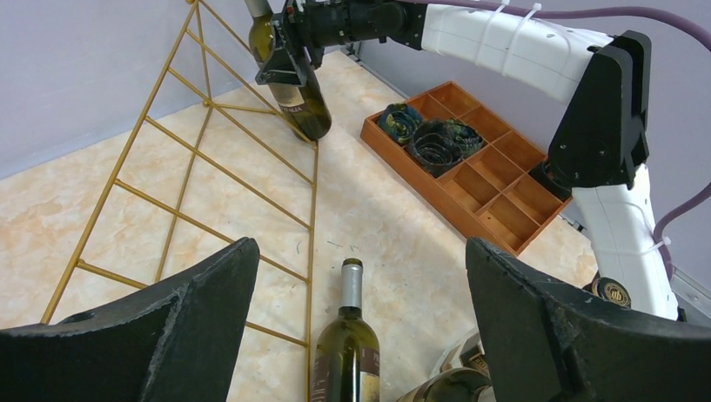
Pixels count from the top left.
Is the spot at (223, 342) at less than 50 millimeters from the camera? No.
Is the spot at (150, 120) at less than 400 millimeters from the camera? No.
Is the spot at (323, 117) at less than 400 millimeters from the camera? No.
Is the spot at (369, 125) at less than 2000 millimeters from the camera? Yes.
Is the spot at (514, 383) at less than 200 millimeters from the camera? Yes.
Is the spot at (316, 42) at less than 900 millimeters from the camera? Yes.
